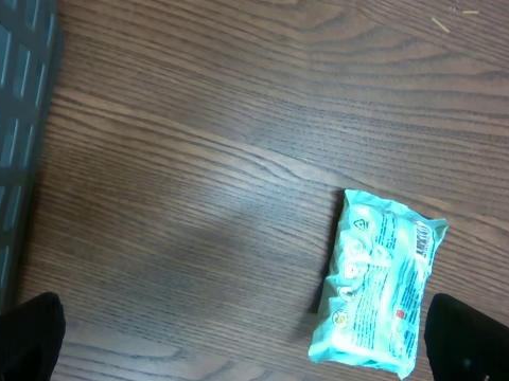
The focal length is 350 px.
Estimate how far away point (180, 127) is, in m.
0.260
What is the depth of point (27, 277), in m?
0.252
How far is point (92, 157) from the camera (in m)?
0.254
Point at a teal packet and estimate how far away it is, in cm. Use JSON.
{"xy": [388, 242], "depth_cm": 25.0}
